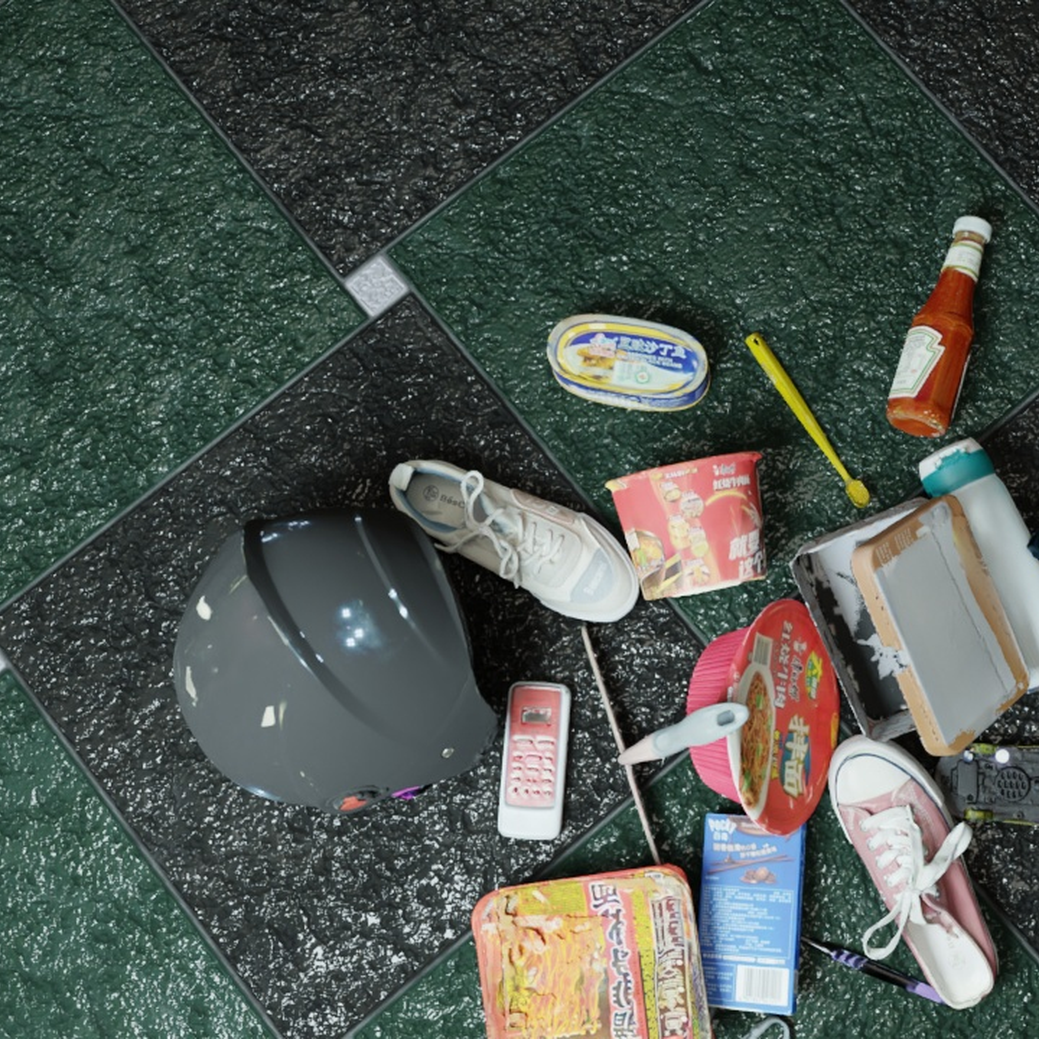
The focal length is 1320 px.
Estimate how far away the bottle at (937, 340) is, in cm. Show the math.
Edge pixels: (974, 216), (912, 435)
Real span parallel to the image plane ≈ 20.6 cm
Span in pixels = sqrt((974 - 912)^2 + (435 - 216)^2) = 228 px
Distance = focal length * real span / span in pixels = 1320 * 20.6 / 228 = 119.3 cm
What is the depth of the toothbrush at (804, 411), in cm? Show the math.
Edge pixels: (750, 333), (866, 506)
Real span parallel to the image plane ≈ 18.9 cm
Span in pixels = sqrt((866 - 750)^2 + (506 - 333)^2) = 208 px
Distance = focal length * real span / span in pixels = 1320 * 18.9 / 208 = 119.9 cm
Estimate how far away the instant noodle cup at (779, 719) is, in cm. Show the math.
Edge pixels: (773, 601), (788, 833)
Real span parallel to the image plane ≈ 19.3 cm
Span in pixels = sqrt((788 - 773)^2 + (833 - 601)^2) = 232 px
Distance = focal length * real span / span in pixels = 1320 * 19.3 / 232 = 109.8 cm
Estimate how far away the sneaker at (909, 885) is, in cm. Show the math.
Edge pixels: (887, 743), (949, 1006)
Real span parallel to the image plane ≈ 22.4 cm
Span in pixels = sqrt((949 - 887)^2 + (1006 - 743)^2) = 270 px
Distance = focal length * real span / span in pixels = 1320 * 22.4 / 270 = 109.5 cm
